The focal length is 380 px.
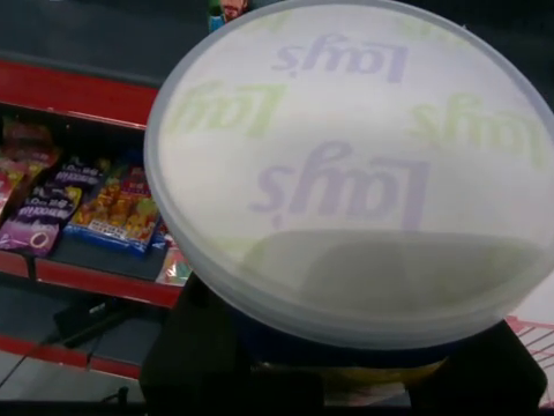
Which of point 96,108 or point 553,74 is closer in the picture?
point 96,108

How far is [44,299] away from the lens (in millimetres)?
1037

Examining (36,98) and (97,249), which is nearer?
(36,98)

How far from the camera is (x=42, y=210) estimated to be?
74.7 centimetres

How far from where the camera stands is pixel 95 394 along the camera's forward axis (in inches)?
38.77

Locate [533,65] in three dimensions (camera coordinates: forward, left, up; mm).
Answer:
(479, -328, 182)

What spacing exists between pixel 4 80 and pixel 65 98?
62 mm

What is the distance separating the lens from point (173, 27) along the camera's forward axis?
466 millimetres

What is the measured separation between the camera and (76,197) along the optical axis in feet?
2.526

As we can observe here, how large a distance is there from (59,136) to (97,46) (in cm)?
53.3

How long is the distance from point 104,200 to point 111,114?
16.18 inches

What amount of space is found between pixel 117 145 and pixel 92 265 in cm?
29.0

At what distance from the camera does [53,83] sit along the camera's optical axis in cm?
37.8

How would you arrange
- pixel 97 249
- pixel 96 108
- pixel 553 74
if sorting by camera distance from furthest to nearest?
pixel 97 249
pixel 553 74
pixel 96 108

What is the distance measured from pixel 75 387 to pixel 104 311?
19.6 centimetres

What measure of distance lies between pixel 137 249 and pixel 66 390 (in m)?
0.544

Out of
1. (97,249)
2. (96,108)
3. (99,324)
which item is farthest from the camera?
(99,324)

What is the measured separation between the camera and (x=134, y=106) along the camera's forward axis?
0.376 m

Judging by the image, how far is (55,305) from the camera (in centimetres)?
102.9

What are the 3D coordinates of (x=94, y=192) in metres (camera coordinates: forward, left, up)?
(0.761, 0.358, 0.030)

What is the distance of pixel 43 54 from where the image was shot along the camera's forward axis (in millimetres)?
400

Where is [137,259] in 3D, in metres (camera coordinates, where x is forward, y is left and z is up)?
(0.706, 0.253, -0.094)

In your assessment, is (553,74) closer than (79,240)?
Yes
